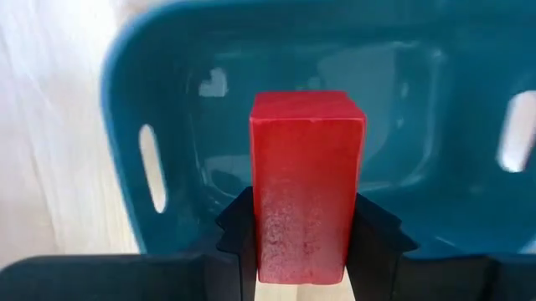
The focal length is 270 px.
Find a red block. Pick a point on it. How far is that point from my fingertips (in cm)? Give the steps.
Where the fingertips would meet: pixel (295, 200), depth ≈ 11.0 cm
Red block: pixel (306, 124), depth ≈ 6.8 cm
Forward = object depth - fingertip depth = 6.8 - 11.0 = -4.2 cm
Right of the fingertips ≈ -0.1 cm
Down from the fingertips ≈ -2.6 cm
Total distance = √(forward² + right² + down²) = √((-4.2)² + (-0.1)² + (-2.6)²) = 4.9 cm
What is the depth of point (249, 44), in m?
0.167
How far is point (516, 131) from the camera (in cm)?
20.5
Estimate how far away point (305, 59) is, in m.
0.174
